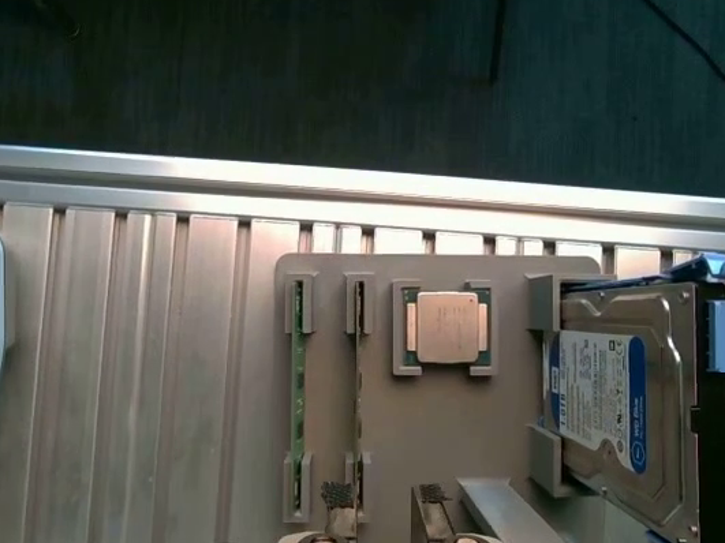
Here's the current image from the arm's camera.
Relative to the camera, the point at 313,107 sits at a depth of 1.24 meters.
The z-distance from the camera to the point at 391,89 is 1.25 meters.
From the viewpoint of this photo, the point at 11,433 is 0.33 meters away.
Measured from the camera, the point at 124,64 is 1.23 meters away.
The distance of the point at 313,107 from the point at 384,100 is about 0.16 meters.
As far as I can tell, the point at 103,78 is 1.22 meters from the camera.
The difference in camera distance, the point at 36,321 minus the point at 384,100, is -0.91 meters.
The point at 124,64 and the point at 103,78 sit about 0.06 meters from each other.
